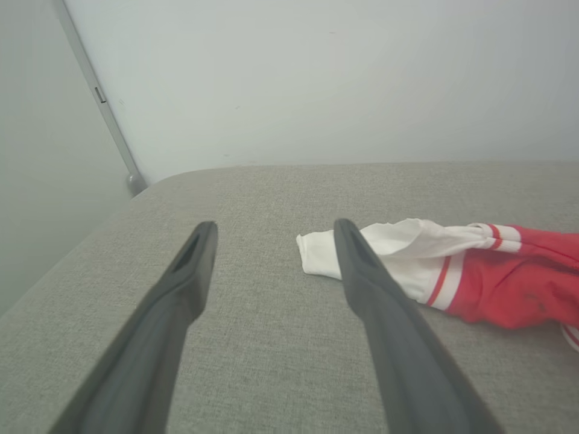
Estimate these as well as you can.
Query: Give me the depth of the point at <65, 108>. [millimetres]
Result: about 596 mm
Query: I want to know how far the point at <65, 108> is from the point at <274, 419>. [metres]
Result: about 0.716 m
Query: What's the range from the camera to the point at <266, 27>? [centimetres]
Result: about 52.6 cm
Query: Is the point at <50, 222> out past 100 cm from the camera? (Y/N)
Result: N
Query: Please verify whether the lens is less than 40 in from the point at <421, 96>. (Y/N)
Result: Y
